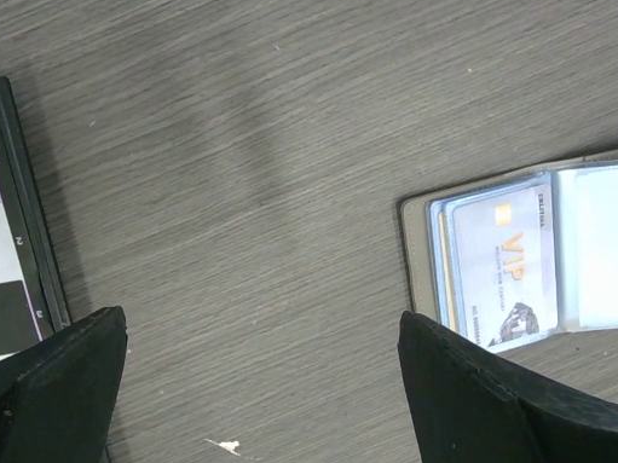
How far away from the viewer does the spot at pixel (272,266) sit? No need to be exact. 11 inches.
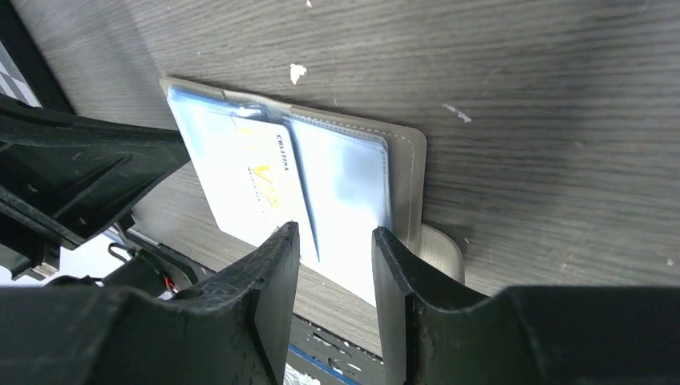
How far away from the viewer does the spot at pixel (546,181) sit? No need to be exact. 4 inches.
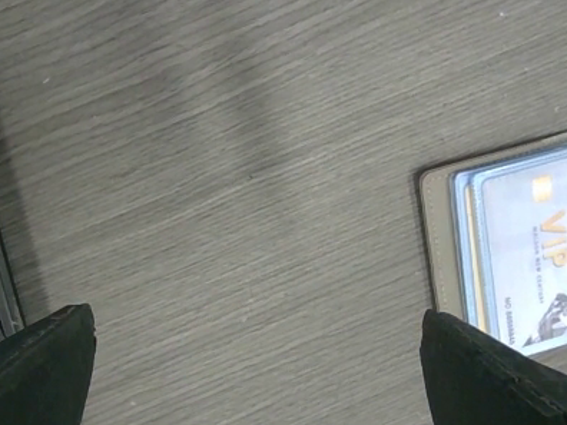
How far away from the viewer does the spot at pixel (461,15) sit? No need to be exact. 10 inches.
